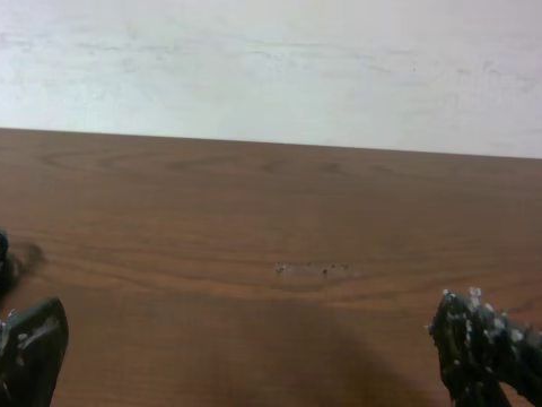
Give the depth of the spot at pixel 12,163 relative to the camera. 495 mm.
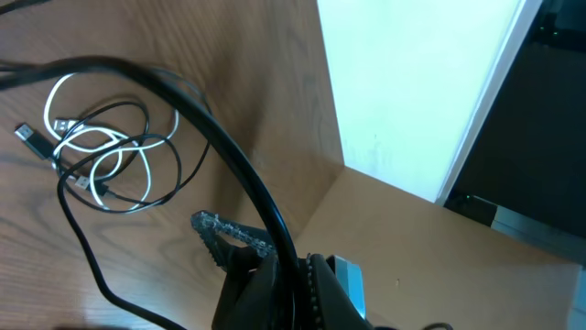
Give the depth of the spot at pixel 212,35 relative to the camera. 443 mm.
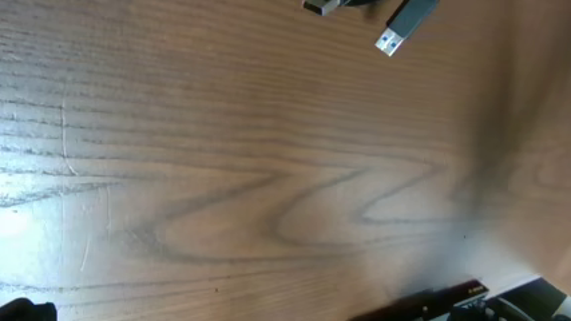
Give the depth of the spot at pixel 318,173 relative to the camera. 315 mm.
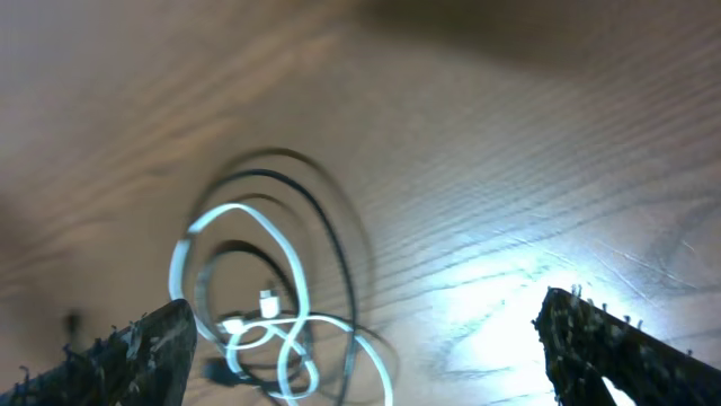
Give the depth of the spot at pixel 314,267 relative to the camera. 266 mm.
